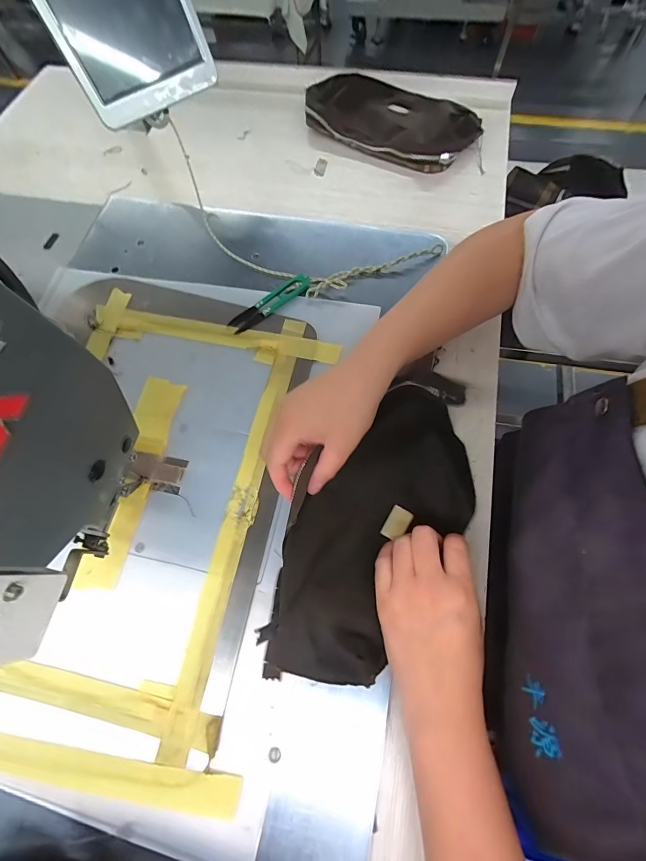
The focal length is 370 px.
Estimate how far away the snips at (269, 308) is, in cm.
41.7
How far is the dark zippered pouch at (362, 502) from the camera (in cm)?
30.3
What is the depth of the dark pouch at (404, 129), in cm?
54.0
